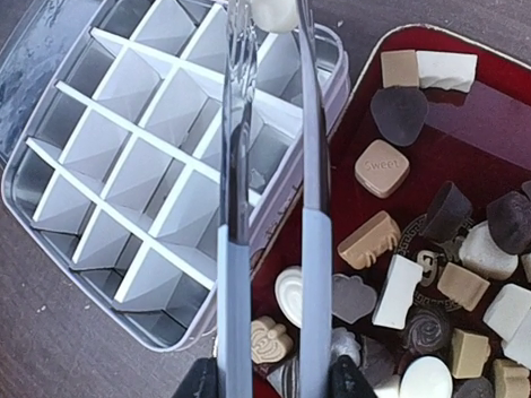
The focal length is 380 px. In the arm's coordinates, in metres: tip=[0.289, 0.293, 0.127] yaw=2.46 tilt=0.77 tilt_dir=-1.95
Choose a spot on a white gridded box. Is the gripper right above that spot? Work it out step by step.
White gridded box: at (135, 264)
Spot straight below the gripper: (274, 373)
Gap right in the image ≈ -0.092 m
Gap up in the image ≈ 0.035 m
Image right, in the arm's axes = (cos(yaw), sin(yaw)) = (cos(2.46), sin(2.46)) = (-0.777, 0.630)
Image up, in the arm's axes = (-sin(yaw), cos(yaw)) = (-0.630, -0.777)
Move = gap right × image right + gap up × image up = -0.092 × (-0.777, 0.630) + 0.035 × (-0.630, -0.777) = (0.049, -0.085) m
Goal = tip + move = (0.289, 0.293) + (0.049, -0.085) = (0.338, 0.208) m
Length of the move = √(0.049² + (-0.085)²) = 0.098 m
Lined up (within 0.02 m)? 0.098 ≥ 0.02, so no
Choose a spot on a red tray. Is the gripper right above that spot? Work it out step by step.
Red tray: at (522, 126)
Spot straight below the gripper: (274, 373)
Gap right in the image ≈ 0.122 m
Gap up in the image ≈ 0.103 m
Image right, in the arm's axes = (cos(yaw), sin(yaw)) = (cos(2.46), sin(2.46)) = (-0.777, 0.630)
Image up, in the arm's axes = (-sin(yaw), cos(yaw)) = (-0.630, -0.777)
Move = gap right × image right + gap up × image up = 0.122 × (-0.777, 0.630) + 0.103 × (-0.630, -0.777) = (-0.160, -0.003) m
Goal = tip + move = (0.289, 0.293) + (-0.160, -0.003) = (0.129, 0.290) m
Length of the move = √((-0.160)² + (-0.003)²) = 0.160 m
Lined up (within 0.02 m)? 0.160 ≥ 0.02, so no
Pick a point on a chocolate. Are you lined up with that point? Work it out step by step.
Chocolate: at (399, 109)
Spot straight below the gripper: (274, 373)
Gap right in the image ≈ 0.046 m
Gap up in the image ≈ 0.113 m
Image right, in the arm's axes = (cos(yaw), sin(yaw)) = (cos(2.46), sin(2.46)) = (-0.777, 0.630)
Image up, in the arm's axes = (-sin(yaw), cos(yaw)) = (-0.630, -0.777)
Move = gap right × image right + gap up × image up = 0.046 × (-0.777, 0.630) + 0.113 × (-0.630, -0.777) = (-0.107, -0.059) m
Goal = tip + move = (0.289, 0.293) + (-0.107, -0.059) = (0.182, 0.234) m
Length of the move = √((-0.107)² + (-0.059)²) = 0.122 m
Lined up (within 0.02 m)? 0.122 ≥ 0.02, so no
